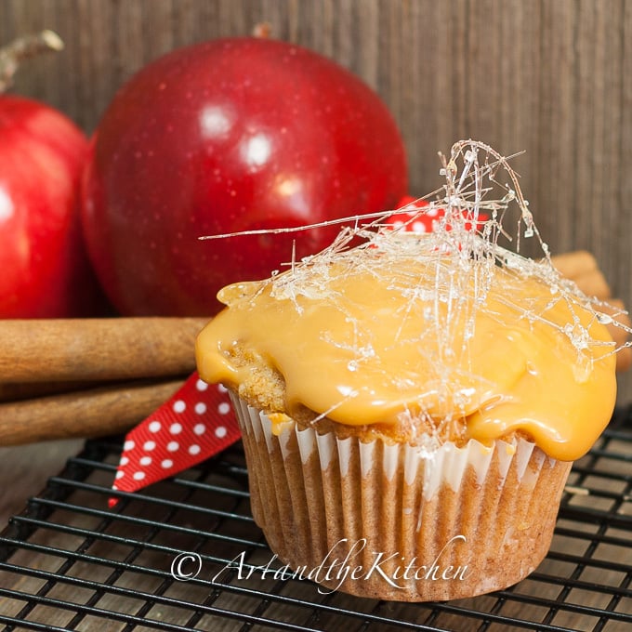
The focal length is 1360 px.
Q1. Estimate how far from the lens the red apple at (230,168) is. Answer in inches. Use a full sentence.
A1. The red apple at (230,168) appears at a camera distance of 11.9 inches.

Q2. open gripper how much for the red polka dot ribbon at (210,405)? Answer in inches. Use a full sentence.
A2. The red polka dot ribbon at (210,405) measures 0.7 inches across.

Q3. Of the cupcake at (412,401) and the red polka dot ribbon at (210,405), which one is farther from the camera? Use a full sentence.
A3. Between the red polka dot ribbon at (210,405) and the cupcake at (412,401), the greater distance from the camera belongs to the red polka dot ribbon.

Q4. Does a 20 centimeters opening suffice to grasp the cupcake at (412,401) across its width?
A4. yes

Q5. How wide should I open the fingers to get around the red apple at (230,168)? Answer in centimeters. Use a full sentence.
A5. For the red apple at (230,168), the width is 7.3 centimeters.

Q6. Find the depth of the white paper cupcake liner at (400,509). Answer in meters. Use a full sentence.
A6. From the lens, the white paper cupcake liner at (400,509) is about 0.247 meters away.

